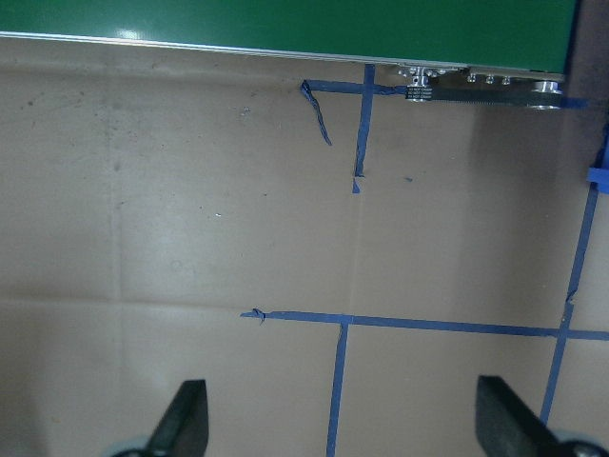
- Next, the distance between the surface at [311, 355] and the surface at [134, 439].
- 23.4 centimeters
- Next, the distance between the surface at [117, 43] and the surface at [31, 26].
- 6.9 centimeters
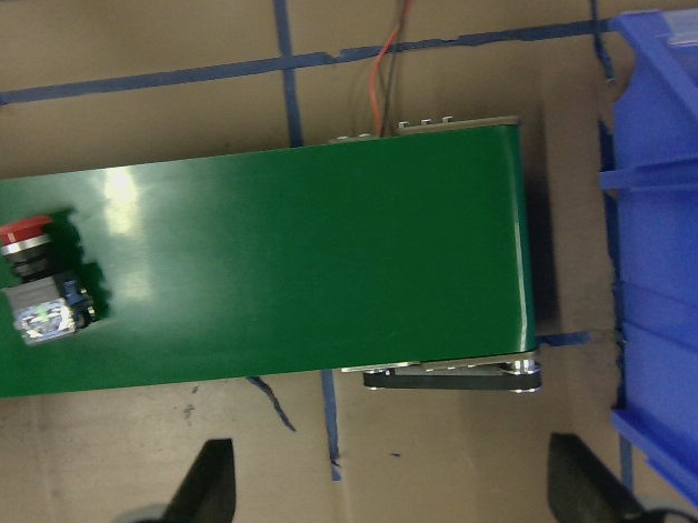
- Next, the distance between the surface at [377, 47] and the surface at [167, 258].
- 22.2 centimeters
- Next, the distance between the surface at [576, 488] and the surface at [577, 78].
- 35.4 centimeters
